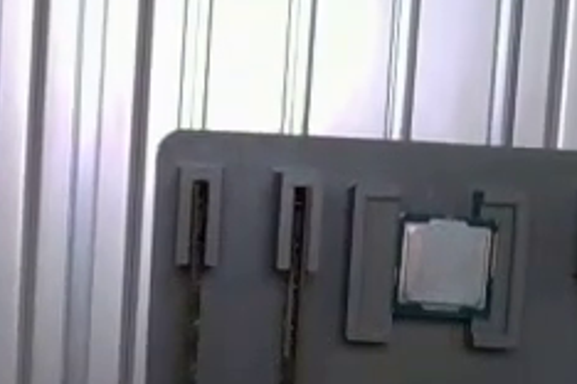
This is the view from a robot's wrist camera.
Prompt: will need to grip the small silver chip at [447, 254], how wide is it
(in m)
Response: 0.034 meters.

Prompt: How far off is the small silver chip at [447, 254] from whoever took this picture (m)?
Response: 0.355 meters.

